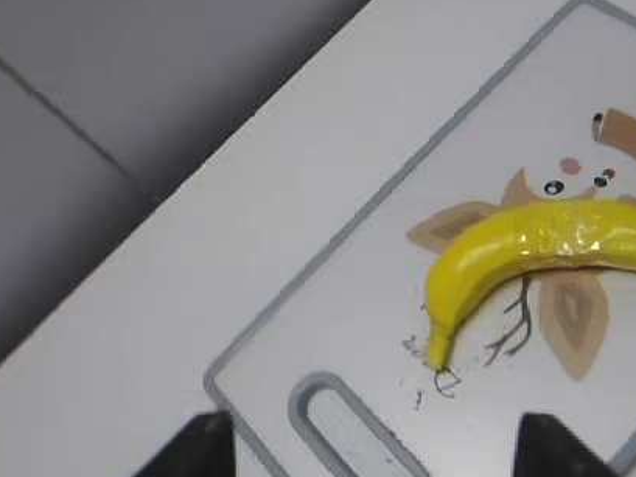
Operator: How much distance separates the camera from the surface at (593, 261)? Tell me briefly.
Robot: The depth of the surface at (593, 261) is 405 millimetres.
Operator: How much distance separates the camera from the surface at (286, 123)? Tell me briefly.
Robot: The depth of the surface at (286, 123) is 571 millimetres.
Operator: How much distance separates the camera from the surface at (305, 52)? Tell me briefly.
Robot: The depth of the surface at (305, 52) is 639 millimetres.
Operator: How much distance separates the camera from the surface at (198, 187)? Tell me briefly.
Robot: The depth of the surface at (198, 187) is 585 millimetres.
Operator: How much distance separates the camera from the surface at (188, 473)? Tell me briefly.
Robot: The depth of the surface at (188, 473) is 96 millimetres.
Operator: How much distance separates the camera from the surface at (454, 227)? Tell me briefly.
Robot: The depth of the surface at (454, 227) is 472 millimetres.
